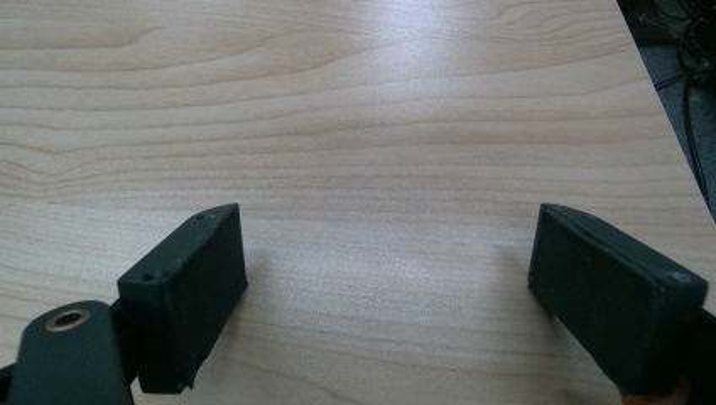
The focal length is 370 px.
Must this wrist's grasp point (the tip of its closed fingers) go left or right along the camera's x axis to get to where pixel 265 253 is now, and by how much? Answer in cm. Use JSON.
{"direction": "left", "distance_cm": 3.5}

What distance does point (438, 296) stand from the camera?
0.10 meters

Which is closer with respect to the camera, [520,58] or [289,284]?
[289,284]

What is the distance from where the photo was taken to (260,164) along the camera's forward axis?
4.76 inches

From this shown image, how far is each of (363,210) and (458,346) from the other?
4.6cm

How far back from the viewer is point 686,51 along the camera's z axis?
1.13 metres

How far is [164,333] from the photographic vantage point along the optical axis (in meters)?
0.06

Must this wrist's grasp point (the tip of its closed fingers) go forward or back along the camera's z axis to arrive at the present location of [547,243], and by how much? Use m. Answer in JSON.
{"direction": "back", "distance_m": 0.031}

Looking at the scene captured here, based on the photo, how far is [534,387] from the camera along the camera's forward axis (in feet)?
0.29

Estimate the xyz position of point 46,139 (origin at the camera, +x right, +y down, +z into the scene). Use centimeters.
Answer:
(-10.7, -2.2, 12.6)

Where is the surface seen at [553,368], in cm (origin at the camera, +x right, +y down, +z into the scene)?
(4.9, 4.2, 9.1)

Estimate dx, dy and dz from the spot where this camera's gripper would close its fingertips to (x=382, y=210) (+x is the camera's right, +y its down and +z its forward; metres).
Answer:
(-0.001, -0.004, 0.000)

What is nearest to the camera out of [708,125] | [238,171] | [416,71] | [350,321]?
[350,321]

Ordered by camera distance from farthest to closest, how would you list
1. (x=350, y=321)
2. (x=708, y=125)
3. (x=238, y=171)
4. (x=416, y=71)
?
(x=708, y=125) → (x=416, y=71) → (x=238, y=171) → (x=350, y=321)

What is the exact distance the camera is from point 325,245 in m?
0.11

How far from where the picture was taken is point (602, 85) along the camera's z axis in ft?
0.45

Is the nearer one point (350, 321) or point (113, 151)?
point (350, 321)

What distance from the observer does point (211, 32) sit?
0.500 ft

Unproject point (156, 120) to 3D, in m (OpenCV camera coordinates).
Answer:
(-0.071, -0.029, 0.130)

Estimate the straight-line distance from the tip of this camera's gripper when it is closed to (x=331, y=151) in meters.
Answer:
0.03

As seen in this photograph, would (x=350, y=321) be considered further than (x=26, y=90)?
No

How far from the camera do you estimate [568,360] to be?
0.09 m

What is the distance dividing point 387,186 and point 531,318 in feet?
0.18

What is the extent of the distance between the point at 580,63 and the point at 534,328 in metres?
0.11

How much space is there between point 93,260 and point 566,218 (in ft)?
0.41

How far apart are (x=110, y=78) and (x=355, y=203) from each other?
0.11 metres

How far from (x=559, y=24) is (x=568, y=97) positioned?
0.04 metres
